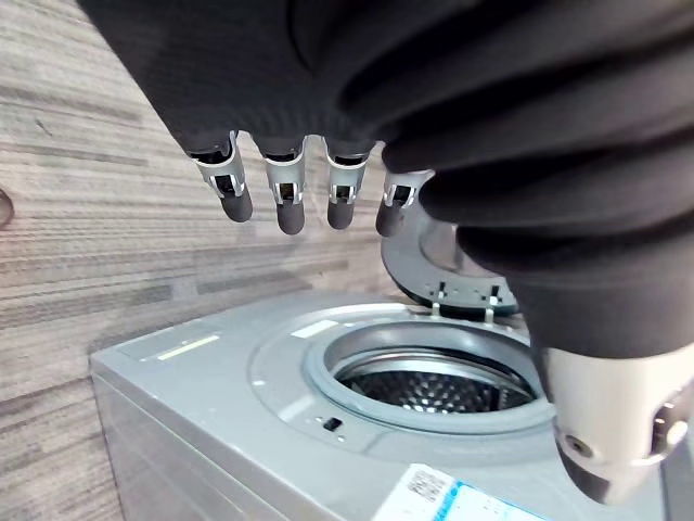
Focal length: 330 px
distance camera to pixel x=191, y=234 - 0.609 m
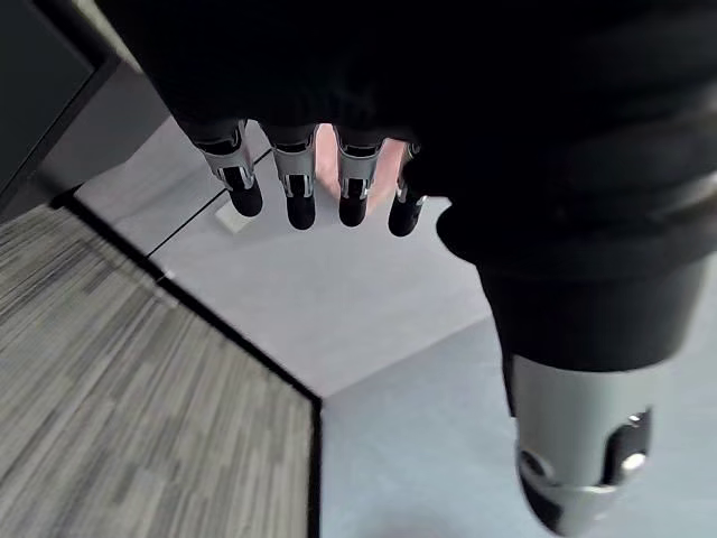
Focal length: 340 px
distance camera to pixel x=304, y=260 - 1.030 m
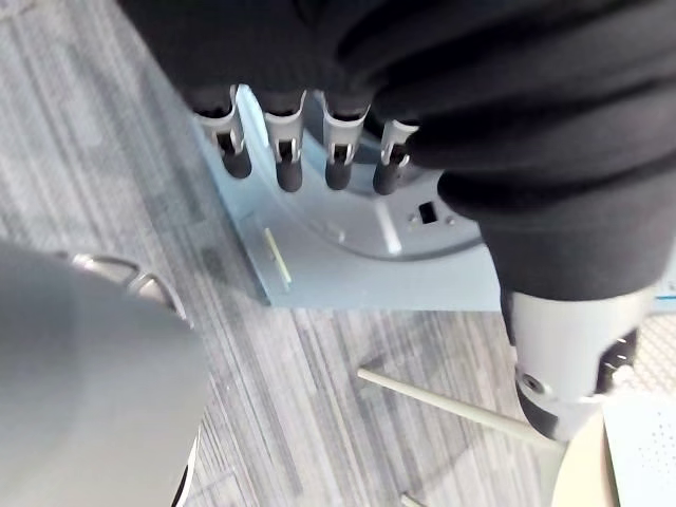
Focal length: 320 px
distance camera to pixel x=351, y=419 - 0.689 m
